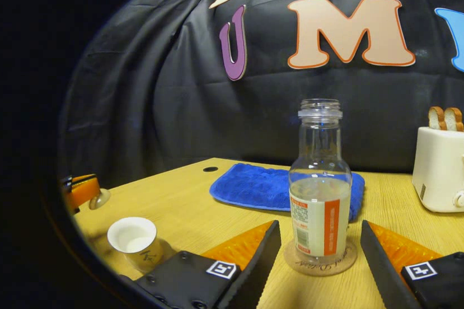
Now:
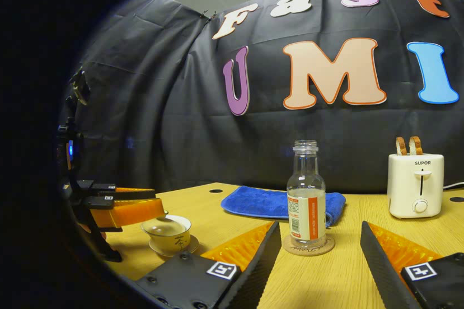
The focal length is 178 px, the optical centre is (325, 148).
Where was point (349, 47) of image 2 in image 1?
[368, 4]
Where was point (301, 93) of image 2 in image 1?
[310, 50]
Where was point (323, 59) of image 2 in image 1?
[337, 14]
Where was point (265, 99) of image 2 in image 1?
[266, 60]
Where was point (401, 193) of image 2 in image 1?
[442, 181]
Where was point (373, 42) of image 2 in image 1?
[396, 2]
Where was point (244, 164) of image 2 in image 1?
[243, 137]
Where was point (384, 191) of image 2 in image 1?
[409, 171]
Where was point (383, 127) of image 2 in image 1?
[411, 93]
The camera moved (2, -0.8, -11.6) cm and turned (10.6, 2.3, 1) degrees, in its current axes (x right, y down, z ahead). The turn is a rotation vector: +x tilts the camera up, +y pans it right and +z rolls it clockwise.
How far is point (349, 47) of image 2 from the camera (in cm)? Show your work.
In image 1: (368, 4)
Lens distortion: too large to triangulate
Depth ≈ 58.6 cm
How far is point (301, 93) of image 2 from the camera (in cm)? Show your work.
In image 1: (310, 50)
Lens distortion: too large to triangulate
Depth ≈ 63.1 cm
